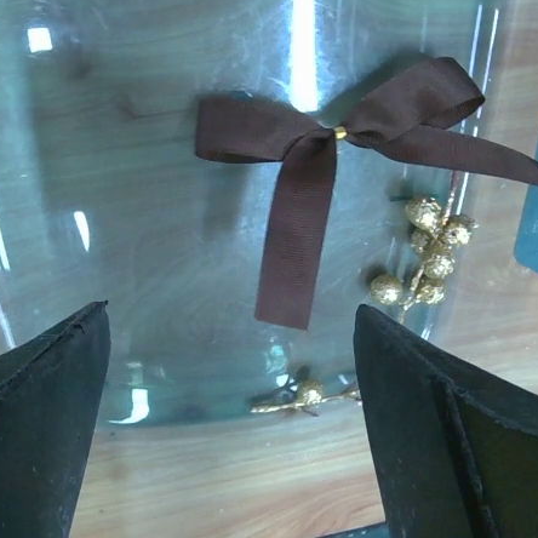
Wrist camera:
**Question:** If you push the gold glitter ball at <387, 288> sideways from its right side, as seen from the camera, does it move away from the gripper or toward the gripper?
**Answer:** toward the gripper

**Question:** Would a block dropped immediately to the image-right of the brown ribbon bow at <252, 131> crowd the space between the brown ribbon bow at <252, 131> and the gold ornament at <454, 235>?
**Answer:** yes

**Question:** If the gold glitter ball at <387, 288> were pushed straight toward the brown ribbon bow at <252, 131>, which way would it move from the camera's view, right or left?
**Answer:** left

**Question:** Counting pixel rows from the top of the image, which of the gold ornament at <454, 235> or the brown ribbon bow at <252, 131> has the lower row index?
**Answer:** the brown ribbon bow

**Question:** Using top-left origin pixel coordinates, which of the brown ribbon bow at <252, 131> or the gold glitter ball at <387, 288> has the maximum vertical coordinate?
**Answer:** the gold glitter ball

